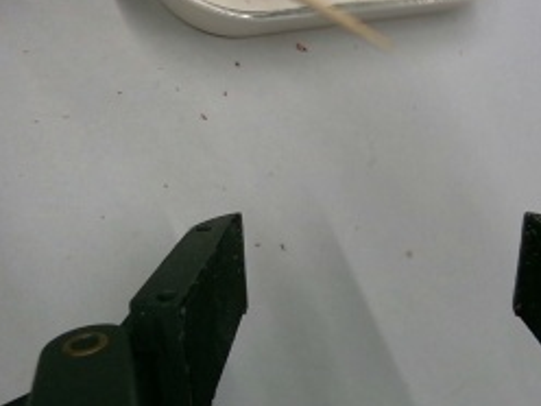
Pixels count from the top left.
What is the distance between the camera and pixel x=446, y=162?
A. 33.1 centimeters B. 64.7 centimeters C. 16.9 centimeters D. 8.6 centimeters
C

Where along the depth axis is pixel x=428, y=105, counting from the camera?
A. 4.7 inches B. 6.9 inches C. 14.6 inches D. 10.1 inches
B

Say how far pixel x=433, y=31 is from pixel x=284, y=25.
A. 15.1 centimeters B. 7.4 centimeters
B

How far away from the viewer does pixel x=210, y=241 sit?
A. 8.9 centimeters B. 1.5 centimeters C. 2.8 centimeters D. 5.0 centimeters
A

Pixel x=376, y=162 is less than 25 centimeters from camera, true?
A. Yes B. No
A

